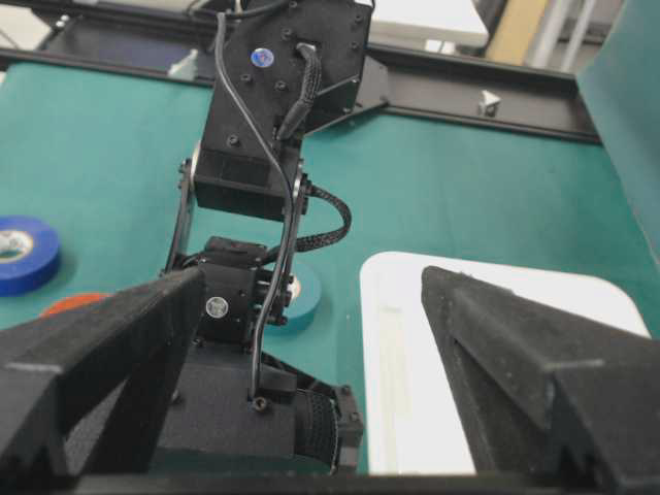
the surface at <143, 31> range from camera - 0.84 metres
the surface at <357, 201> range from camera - 0.64 metres
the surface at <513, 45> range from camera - 2.44 metres
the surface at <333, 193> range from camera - 0.64 metres
